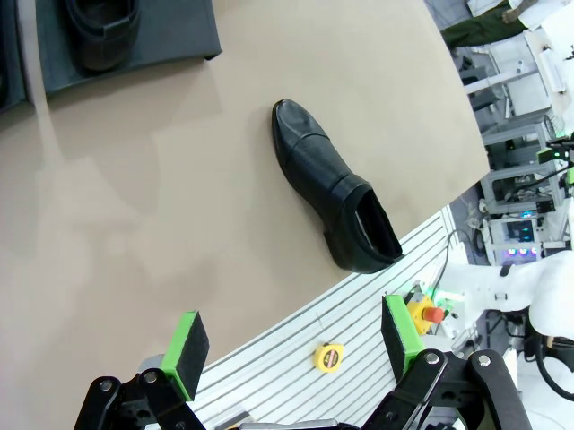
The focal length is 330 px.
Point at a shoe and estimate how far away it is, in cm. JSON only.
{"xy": [363, 244], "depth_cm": 40.9}
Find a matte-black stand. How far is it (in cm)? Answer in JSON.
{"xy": [178, 30], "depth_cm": 31.6}
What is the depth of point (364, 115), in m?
0.543
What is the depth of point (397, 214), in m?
0.567
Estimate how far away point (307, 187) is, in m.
0.433
